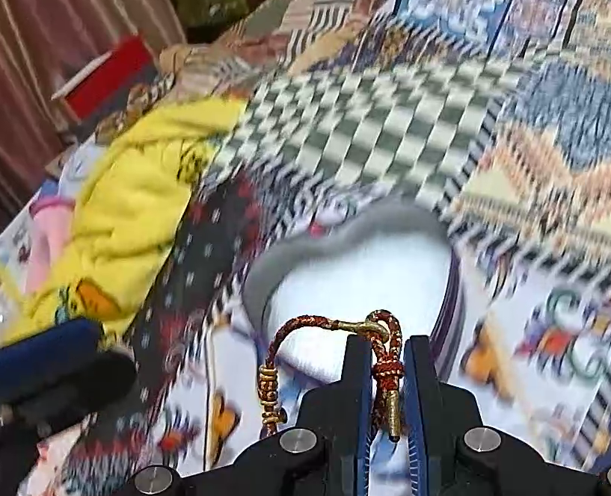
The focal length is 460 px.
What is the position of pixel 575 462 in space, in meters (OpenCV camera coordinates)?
(0.104, 0.087, 0.146)

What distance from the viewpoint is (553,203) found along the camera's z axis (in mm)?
204

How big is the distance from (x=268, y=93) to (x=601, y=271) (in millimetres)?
329

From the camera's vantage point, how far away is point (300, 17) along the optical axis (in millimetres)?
974

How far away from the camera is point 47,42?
1426mm

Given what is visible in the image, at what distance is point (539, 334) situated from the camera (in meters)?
0.19

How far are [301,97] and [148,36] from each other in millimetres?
1540

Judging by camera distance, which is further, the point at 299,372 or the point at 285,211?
the point at 285,211

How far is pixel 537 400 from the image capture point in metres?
0.17

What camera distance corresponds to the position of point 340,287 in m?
0.21

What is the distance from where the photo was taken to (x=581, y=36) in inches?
15.93

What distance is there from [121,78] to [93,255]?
82.1cm

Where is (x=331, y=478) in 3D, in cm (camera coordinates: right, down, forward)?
(0.3, 3.9, 7.2)

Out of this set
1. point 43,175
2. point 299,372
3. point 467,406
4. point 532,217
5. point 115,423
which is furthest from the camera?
point 43,175

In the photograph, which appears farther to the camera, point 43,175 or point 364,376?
point 43,175

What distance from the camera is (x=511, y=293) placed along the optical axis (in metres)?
0.20

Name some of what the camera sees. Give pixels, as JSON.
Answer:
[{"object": "red-and-gold braided cord bracelet", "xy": [387, 367]}]

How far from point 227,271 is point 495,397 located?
0.586ft
